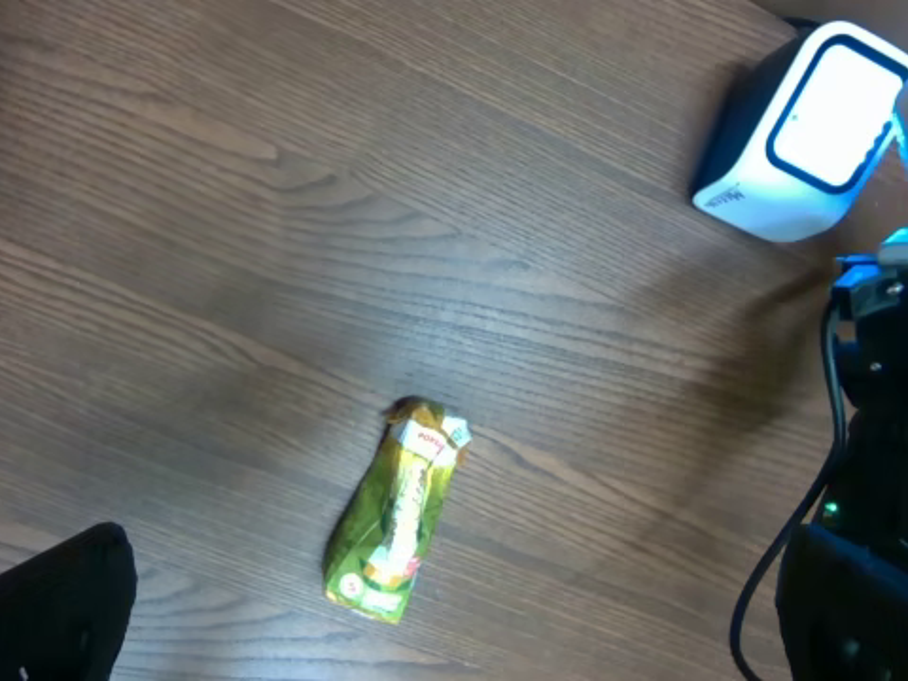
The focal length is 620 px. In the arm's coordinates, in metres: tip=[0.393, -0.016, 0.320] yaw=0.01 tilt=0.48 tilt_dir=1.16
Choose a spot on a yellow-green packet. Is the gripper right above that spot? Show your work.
Yellow-green packet: pixel (377, 549)
Spot straight below the gripper: (342, 383)
Error right in the image: about 0.019 m
Error up in the image: about -0.099 m
Image right, in the arm's axes = (cos(yaw), sin(yaw)) = (cos(0.01), sin(0.01)) = (1.000, 0.010)
Image up, in the arm's axes = (-sin(yaw), cos(yaw)) = (-0.010, 1.000)
Move = error right * image right + error up * image up = 0.019 * (1.000, 0.010) + (-0.099) * (-0.010, 1.000) = (0.020, -0.099) m
New position = tip + move = (0.393, -0.016) + (0.020, -0.099) = (0.413, -0.115) m
Distance to move = sqrt(0.020^2 + (-0.099)^2) = 0.101 m
Lined up (within 0.02 m)? 0.101 >= 0.02, so no
